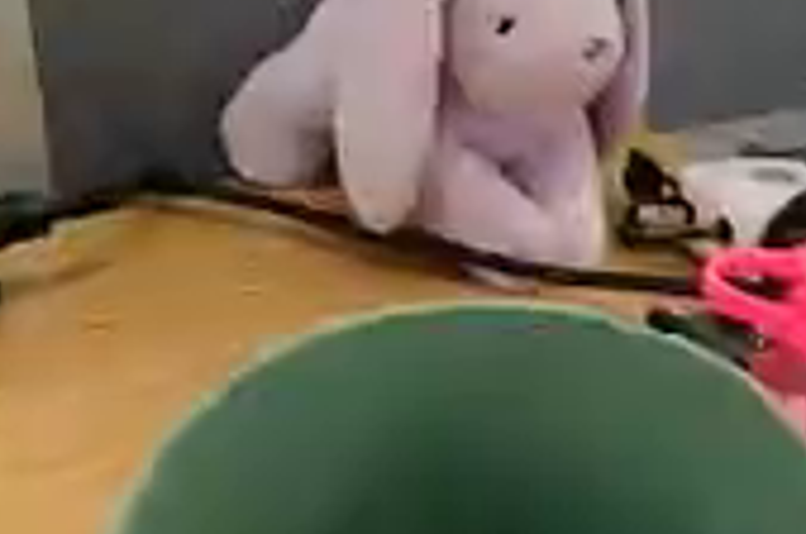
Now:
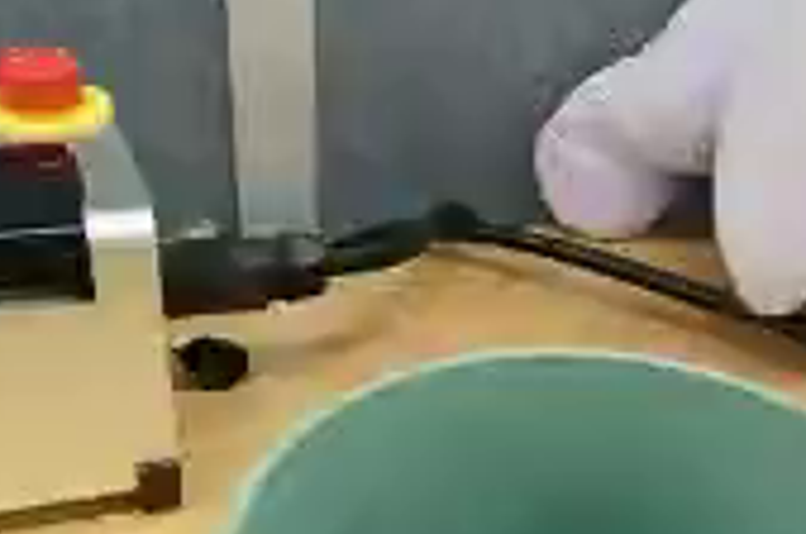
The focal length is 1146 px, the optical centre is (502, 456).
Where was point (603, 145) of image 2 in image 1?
[263, 114]
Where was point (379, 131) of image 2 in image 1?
[92, 111]
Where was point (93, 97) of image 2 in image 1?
out of view
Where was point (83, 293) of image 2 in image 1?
out of view
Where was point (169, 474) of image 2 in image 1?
out of view
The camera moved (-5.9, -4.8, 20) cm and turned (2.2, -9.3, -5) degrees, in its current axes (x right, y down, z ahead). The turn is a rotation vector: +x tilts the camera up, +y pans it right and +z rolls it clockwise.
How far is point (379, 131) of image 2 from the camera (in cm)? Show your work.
In image 1: (92, 111)
Lens distortion: small
Corrected for the turn = (92, 111) rotated by (-2.2, 9.3, 5) degrees = (323, 147)
Parallax in x = 323 - 379 = -56 px
Pixels from centre = 323 - 502 = -179 px
Depth = (focal length * move right - pixels from centre * move ahead) / parallax = (1146 * (-5.9) - (-179) * 20) / (-56) = (-6761.4 - (-3580)) / (-56) = -3181.4 / (-56) = 56.8 cm
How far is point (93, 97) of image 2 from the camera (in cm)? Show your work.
In image 1: out of view, so can't triangulate
Estimated depth ≈ 37.7 cm
